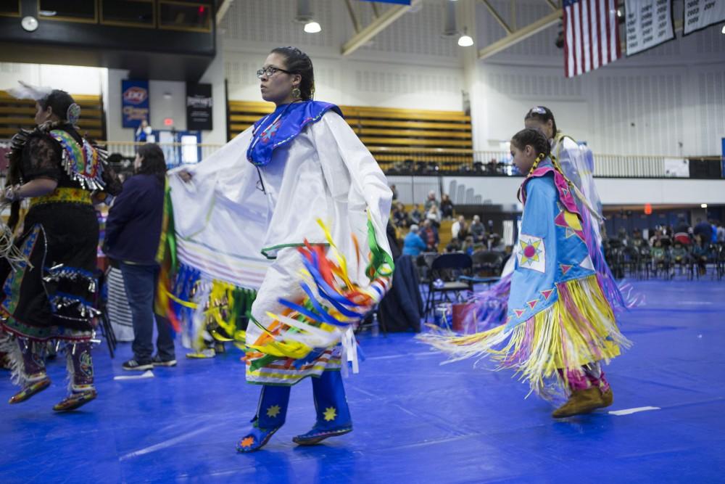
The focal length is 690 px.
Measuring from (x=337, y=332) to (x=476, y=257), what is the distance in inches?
228

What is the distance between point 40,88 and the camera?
3.05 metres

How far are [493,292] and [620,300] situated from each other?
0.89 m

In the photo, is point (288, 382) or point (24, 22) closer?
point (288, 382)

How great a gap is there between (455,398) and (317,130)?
1.46 meters

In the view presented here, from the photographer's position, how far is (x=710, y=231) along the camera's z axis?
13.1m

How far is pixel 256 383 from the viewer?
7.27 feet

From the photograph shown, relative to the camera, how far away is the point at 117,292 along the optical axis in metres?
5.51

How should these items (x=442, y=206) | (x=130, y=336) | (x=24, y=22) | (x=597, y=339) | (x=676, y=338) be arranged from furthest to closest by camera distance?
1. (x=442, y=206)
2. (x=24, y=22)
3. (x=130, y=336)
4. (x=676, y=338)
5. (x=597, y=339)

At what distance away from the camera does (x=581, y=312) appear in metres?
2.69

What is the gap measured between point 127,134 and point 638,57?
49.5 feet

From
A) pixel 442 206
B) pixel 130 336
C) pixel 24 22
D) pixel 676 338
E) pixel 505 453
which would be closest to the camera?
pixel 505 453

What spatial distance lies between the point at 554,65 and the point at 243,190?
19.8 metres

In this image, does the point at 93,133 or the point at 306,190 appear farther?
the point at 93,133

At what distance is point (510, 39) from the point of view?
17.9m

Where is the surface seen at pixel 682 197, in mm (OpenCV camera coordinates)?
(9037, -1269, 19438)

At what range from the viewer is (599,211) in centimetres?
360

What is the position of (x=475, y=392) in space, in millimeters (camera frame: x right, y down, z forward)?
(524, 697, 3197)

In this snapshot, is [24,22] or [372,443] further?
[24,22]

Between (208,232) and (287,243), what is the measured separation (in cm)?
101

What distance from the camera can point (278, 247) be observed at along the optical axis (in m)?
2.21

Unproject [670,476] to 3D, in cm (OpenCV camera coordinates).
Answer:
(86, 65, 191)

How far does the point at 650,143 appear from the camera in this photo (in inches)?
832
